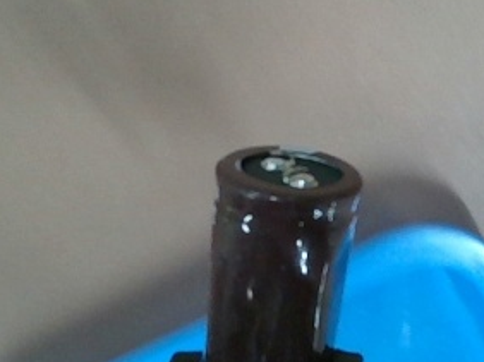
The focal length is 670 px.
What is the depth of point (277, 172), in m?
0.141
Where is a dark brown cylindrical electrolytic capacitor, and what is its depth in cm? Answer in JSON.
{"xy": [287, 206], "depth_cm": 12.7}
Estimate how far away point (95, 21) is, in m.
0.242
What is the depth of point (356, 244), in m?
0.272
